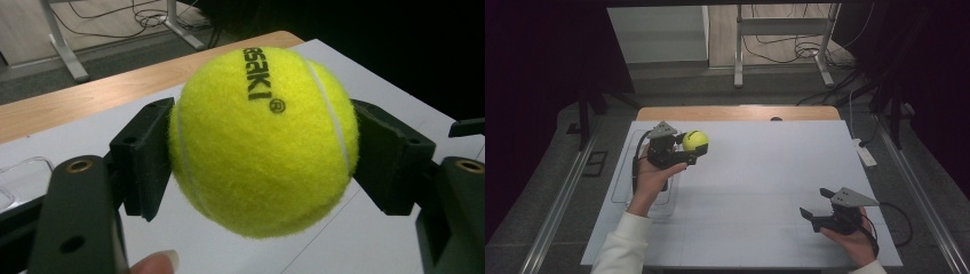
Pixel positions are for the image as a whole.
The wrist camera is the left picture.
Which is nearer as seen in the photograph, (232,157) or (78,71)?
(232,157)

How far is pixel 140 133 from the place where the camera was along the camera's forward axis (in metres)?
0.081

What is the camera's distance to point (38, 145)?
0.289 meters

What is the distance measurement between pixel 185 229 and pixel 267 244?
85 mm

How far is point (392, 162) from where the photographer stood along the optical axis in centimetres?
8.0

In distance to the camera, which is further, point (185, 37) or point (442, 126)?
point (185, 37)

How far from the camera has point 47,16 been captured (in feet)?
4.449

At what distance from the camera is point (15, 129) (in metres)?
0.320

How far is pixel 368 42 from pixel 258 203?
3.875 ft

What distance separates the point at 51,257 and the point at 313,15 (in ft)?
4.674

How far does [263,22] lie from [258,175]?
160.0 cm

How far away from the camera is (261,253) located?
249mm

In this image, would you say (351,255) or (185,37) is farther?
(185,37)

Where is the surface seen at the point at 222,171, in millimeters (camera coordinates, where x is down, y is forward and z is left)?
(11, 77, 6)

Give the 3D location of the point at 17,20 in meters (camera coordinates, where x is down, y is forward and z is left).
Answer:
(-0.788, 1.658, 1.507)

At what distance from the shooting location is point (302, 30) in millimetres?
1345

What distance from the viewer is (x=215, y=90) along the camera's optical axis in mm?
80
